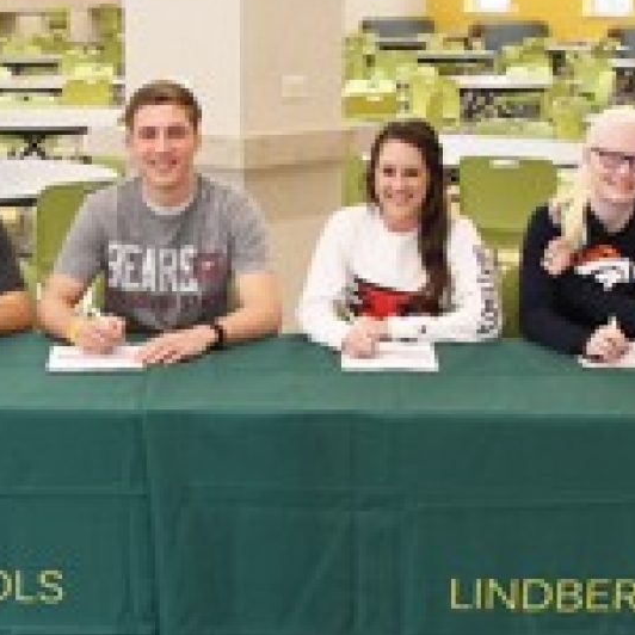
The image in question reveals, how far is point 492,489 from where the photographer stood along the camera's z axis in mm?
3658

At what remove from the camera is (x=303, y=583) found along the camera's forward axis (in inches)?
146

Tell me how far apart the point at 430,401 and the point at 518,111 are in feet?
40.1

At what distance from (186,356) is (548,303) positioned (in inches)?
37.0

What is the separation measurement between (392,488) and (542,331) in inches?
30.9

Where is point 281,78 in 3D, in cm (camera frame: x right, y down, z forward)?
(-15, -97, 769)

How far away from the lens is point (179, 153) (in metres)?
4.47

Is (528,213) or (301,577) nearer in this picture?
(301,577)

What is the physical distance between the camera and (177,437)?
142 inches

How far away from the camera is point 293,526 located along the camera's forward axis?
12.0ft

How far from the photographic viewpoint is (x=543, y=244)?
179 inches

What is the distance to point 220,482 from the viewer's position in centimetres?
364

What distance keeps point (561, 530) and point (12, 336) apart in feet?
4.57

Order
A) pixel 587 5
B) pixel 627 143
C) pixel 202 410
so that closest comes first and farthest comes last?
pixel 202 410 → pixel 627 143 → pixel 587 5

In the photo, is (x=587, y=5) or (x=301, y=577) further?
(x=587, y=5)

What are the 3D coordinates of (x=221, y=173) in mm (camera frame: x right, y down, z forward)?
(-386, -577, 7607)

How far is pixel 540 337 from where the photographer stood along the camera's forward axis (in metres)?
4.29

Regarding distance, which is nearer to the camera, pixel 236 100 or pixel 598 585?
pixel 598 585

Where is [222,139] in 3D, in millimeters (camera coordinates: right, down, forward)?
(-377, -709, 7538)

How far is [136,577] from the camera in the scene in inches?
148

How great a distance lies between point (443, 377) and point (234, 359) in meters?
0.47

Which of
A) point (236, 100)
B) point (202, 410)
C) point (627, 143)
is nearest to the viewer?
point (202, 410)

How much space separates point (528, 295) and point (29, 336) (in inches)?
46.0
